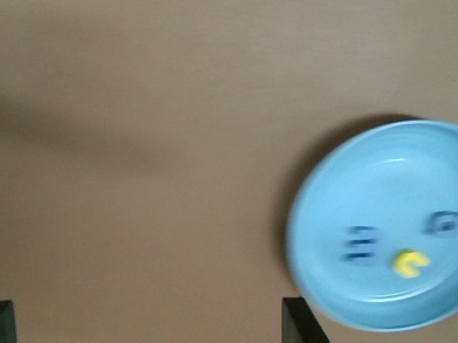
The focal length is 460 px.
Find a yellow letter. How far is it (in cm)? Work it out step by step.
Position in the image: (410, 263)
Edges: (399, 274), (419, 251)
Span in pixels = √((419 − 399)² + (274 − 251)²) = 30 px
True span ≈ 2.8 cm
Depth = focal length × true span / span in pixels = 460 × 2.8 / 30 = 42.9 cm
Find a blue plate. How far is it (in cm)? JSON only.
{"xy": [403, 225], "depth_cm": 40.5}
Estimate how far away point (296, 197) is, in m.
0.399
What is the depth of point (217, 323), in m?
0.428
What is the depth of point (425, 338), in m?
0.442
